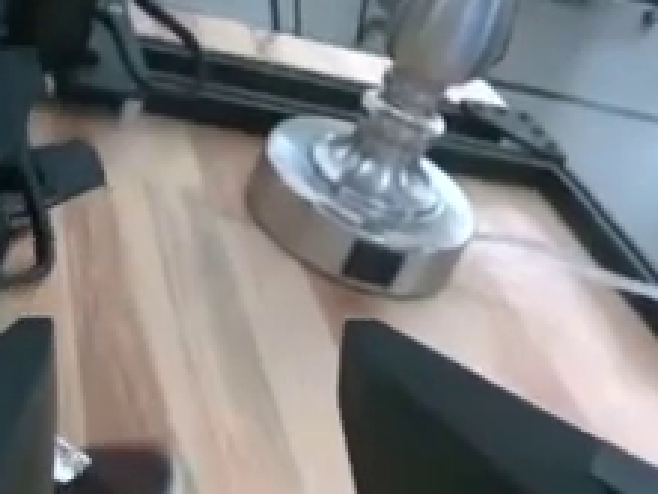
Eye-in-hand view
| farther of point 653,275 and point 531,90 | Point 531,90. |
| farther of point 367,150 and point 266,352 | Point 367,150. |
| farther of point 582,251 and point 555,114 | Point 555,114. |
